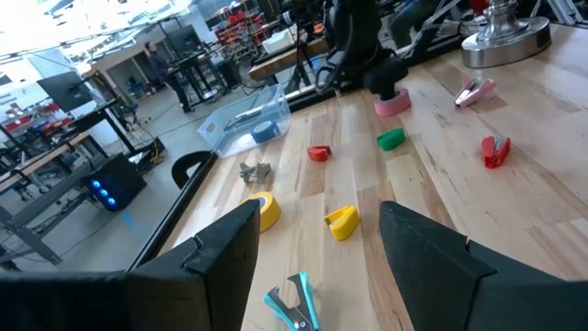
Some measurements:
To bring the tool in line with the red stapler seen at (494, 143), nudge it right.
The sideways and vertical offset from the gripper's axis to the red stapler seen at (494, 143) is 21 centimetres right and 3 centimetres down.
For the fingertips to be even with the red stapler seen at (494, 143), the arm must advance 22 centimetres.
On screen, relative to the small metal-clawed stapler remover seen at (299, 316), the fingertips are higher.
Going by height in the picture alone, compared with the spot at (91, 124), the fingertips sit lower.
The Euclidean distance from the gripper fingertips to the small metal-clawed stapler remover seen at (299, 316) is 18 centimetres.
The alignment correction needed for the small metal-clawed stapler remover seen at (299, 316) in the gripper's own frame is 1 centimetre to the left and 15 centimetres down.
